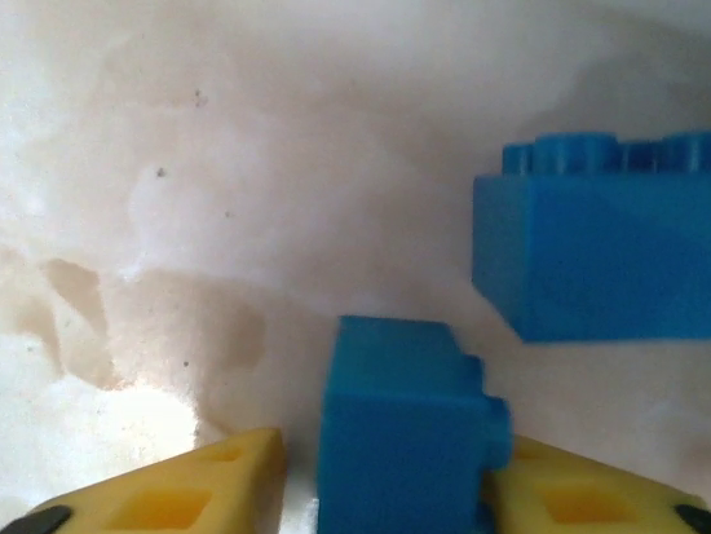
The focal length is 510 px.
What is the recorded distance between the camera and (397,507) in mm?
61

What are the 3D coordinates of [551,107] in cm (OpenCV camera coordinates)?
(3.2, -2.6, 8.1)

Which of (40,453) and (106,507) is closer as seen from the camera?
(106,507)

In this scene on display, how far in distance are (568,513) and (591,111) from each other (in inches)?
2.43

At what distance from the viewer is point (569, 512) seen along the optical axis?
0.071 metres

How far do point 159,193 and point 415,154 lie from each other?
0.142 ft

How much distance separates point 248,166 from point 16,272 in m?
0.045

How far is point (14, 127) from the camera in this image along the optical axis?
0.085 metres

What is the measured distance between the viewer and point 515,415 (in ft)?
0.299

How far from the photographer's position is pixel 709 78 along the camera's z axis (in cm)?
7.9

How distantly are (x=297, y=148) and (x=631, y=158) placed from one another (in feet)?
0.163

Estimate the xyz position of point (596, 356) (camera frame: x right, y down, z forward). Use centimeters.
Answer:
(4.3, 1.6, 8.8)

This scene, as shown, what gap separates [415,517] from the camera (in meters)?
0.061

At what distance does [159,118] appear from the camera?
8.4 cm

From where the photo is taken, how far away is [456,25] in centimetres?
8.0

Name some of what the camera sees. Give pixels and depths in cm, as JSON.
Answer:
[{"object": "blue lego", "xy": [396, 398], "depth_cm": 5.9}]
